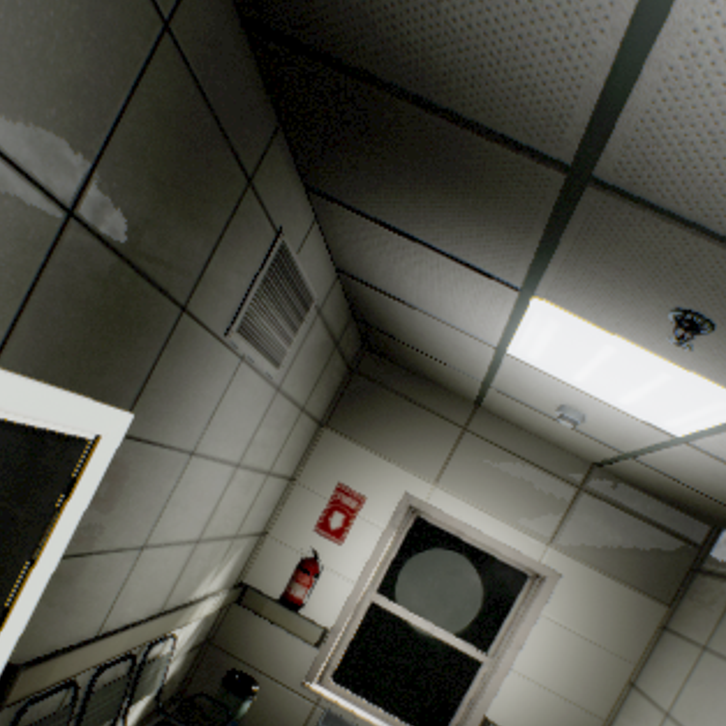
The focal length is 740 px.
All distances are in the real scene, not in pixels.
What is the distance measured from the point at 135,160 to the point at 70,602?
1.73m

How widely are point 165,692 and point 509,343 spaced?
352 centimetres

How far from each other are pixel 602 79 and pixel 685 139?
215 mm

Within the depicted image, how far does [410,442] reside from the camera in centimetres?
587

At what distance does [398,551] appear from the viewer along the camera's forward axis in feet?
19.3

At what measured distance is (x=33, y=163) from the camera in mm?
1631

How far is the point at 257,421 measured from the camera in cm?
410

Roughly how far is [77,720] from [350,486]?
2971 mm

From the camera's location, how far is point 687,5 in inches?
52.9

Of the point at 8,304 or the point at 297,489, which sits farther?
the point at 297,489

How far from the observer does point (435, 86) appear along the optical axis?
195 cm

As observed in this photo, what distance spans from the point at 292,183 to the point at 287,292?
60 centimetres

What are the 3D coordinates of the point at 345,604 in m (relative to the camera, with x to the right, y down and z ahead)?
(-0.14, 1.93, 5.62)

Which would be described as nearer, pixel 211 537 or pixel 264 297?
pixel 264 297

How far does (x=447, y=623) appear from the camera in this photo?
5715mm

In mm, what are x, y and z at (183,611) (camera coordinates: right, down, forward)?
(-1089, 1512, 4246)

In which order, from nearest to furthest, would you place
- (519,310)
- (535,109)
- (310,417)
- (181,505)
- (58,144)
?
(58,144), (535,109), (519,310), (181,505), (310,417)

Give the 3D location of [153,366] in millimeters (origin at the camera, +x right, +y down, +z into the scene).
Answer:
(-727, 29, 2574)

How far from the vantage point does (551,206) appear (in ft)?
7.25

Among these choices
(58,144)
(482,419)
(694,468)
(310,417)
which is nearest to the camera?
(58,144)

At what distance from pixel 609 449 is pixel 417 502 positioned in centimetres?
157

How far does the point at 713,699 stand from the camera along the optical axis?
4.04 m
